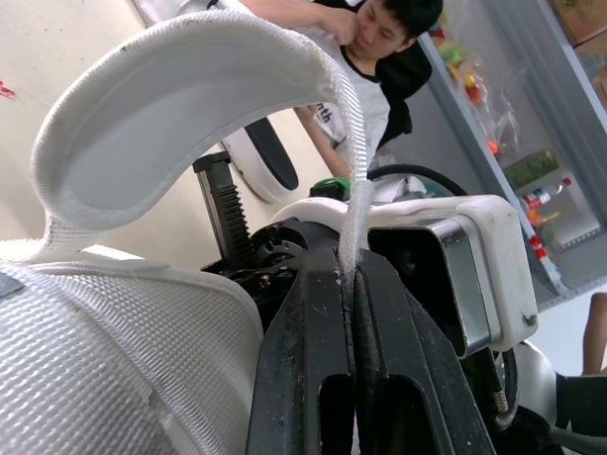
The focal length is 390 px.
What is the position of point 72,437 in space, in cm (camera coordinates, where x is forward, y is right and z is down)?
(6.5, -3.9, 3.6)

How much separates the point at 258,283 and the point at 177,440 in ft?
0.223

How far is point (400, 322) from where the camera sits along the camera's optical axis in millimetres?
67

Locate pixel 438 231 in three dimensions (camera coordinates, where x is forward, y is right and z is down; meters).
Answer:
(0.102, 0.035, 0.001)

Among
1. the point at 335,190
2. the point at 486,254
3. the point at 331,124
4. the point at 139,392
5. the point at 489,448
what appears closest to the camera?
the point at 489,448

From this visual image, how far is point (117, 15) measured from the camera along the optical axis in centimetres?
28.8

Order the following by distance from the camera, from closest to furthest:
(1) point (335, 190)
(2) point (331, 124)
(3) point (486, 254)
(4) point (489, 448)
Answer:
(4) point (489, 448)
(3) point (486, 254)
(1) point (335, 190)
(2) point (331, 124)

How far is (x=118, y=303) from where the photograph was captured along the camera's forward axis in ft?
0.261

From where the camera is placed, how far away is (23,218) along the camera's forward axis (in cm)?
14.4

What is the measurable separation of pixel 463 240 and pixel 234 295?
0.208 ft

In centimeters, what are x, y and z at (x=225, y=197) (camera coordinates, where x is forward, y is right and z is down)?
(15.4, -3.1, -1.2)

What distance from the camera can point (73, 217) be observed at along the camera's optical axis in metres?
0.087

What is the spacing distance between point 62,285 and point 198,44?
5.3cm

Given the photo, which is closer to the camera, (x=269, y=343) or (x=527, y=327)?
(x=269, y=343)

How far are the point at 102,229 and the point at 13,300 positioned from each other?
3.3 cm

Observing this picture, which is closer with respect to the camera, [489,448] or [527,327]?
[489,448]

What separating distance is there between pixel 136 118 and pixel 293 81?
0.114 feet

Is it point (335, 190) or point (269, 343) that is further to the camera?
point (335, 190)

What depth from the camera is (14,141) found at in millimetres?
158

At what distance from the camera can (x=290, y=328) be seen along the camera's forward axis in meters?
0.069

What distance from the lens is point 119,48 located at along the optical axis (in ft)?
0.223

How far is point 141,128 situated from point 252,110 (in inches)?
1.09

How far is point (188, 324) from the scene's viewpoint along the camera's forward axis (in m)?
0.090
